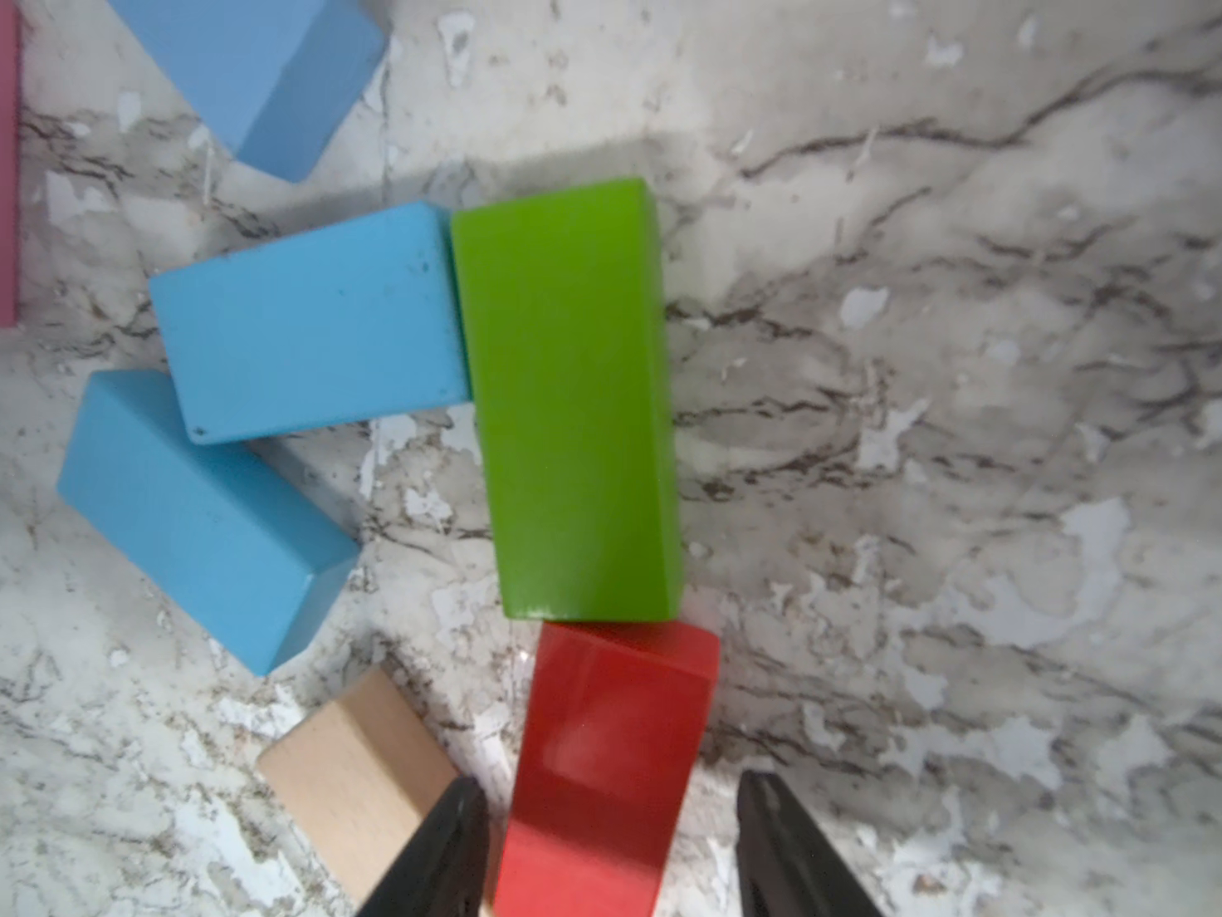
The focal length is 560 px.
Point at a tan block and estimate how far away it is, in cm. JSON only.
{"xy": [353, 770], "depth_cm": 10.9}
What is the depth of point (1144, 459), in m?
0.080
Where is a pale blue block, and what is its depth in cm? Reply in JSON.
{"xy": [266, 68], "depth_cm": 8.4}
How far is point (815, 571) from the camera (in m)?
0.095
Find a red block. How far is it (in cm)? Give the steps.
Pixel: (610, 716)
Edges: (517, 767), (682, 805)
Apparent size = sqrt((682 - 517)^2 + (805 - 767)^2) = 169 px
True size ≈ 2.8 cm
Distance from the camera = focal length * true size / apparent size = 560 * 2.8 / 169 = 9.3 cm
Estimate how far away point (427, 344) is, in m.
0.088
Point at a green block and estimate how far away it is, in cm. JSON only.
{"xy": [569, 396], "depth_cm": 8.3}
